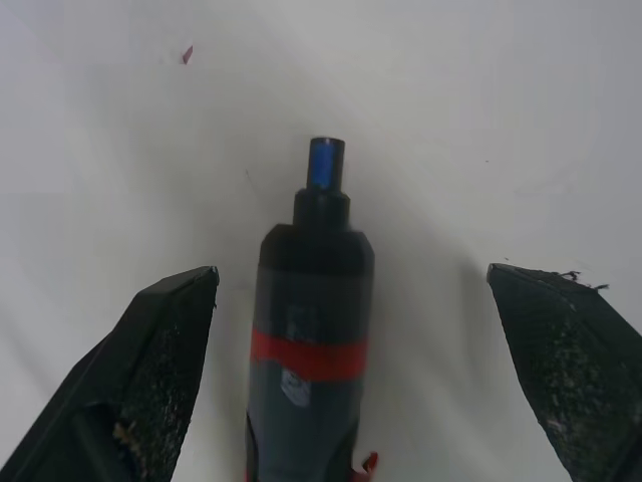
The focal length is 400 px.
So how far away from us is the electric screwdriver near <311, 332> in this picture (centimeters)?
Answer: 10.1 centimeters.
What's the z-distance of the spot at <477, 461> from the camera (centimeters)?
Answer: 11.9 centimeters.
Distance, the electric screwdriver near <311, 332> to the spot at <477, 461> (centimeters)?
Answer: 6.9 centimeters.
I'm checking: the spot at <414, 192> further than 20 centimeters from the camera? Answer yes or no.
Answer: No.
